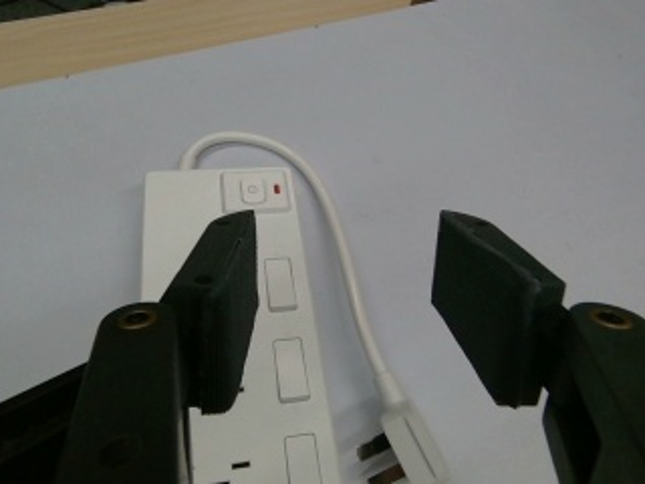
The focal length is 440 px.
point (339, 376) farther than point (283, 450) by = 1.7 inches
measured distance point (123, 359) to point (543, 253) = 11.3 inches
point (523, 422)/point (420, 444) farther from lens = Point (523, 422)
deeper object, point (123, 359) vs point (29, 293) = Point (29, 293)
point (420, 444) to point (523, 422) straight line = 3.2 inches
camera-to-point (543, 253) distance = 11.4 inches
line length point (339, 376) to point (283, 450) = 2.1 inches
